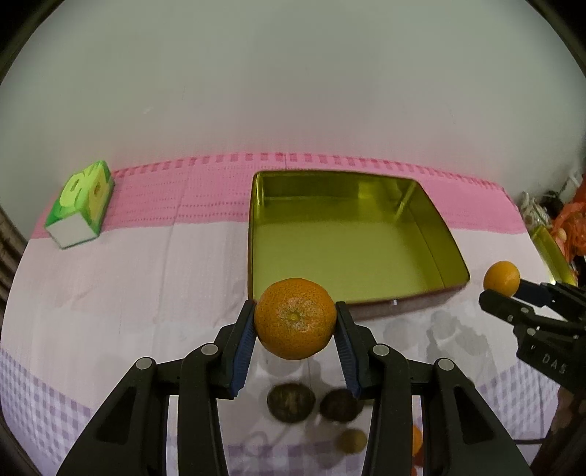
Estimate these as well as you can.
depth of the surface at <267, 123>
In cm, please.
Roughly 33.6cm
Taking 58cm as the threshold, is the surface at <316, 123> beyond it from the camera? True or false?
False
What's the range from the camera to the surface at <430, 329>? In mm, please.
Roughly 213mm
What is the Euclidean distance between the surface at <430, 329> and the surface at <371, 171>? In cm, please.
Roughly 28.1cm
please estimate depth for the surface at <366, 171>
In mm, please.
Roughly 374mm
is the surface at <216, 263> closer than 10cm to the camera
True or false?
False
